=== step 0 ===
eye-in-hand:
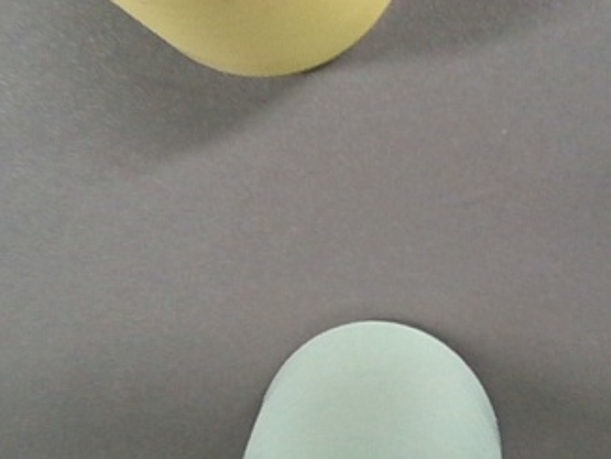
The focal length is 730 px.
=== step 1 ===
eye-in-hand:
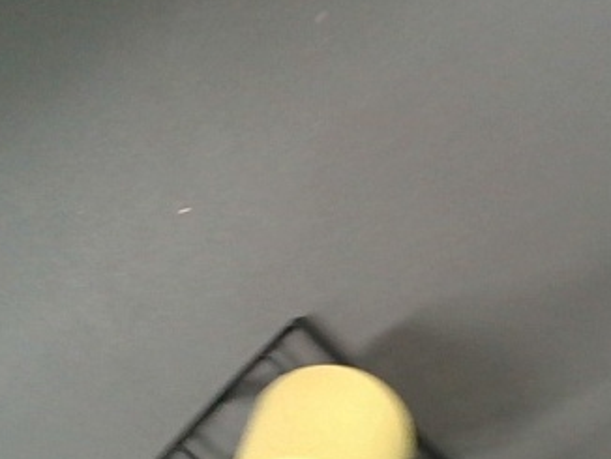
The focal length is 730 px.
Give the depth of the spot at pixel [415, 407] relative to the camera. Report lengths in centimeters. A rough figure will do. Roughly 41 centimeters.
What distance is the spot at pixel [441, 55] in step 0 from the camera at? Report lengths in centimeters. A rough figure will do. Roughly 18 centimeters.
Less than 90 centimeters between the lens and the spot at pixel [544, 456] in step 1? yes
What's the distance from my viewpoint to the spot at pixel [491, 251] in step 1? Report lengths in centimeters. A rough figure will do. 39 centimeters, roughly.
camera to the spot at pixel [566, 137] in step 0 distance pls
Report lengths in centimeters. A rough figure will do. It's 18 centimeters away.
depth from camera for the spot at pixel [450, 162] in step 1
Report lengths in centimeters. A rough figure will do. Roughly 39 centimeters.
